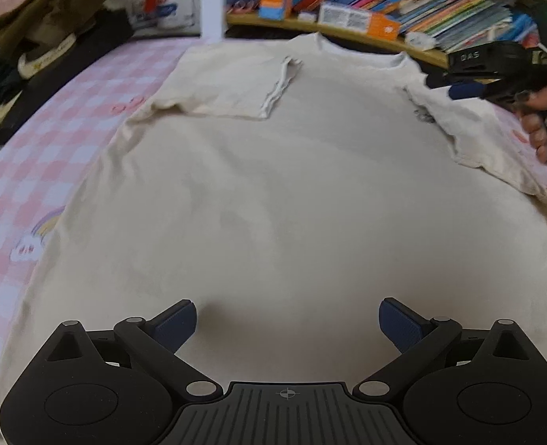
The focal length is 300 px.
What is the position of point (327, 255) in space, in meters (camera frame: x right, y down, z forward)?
(0.036, 0.022, 0.195)

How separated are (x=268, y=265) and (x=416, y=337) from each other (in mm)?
107

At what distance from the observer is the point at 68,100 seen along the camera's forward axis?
1.033ft

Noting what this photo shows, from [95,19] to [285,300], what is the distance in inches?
22.88

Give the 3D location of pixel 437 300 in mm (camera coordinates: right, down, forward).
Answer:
(113, 54, 177)

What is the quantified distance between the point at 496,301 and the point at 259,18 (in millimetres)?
533

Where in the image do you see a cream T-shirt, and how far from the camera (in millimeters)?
(288, 179), 235 millimeters

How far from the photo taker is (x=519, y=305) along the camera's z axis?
17.5cm

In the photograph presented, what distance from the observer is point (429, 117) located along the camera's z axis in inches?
12.99

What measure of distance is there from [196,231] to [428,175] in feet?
0.714

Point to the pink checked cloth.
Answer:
(19, 195)

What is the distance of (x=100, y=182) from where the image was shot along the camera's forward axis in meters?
0.218

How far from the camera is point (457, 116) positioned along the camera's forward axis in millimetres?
336

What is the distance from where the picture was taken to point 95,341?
0.081 metres

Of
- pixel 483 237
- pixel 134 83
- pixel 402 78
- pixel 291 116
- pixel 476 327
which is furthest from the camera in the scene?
pixel 402 78

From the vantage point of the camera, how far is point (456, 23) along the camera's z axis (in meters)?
0.409

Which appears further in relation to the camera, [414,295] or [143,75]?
[143,75]

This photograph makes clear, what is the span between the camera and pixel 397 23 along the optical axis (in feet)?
1.347

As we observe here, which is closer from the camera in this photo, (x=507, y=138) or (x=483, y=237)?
(x=483, y=237)
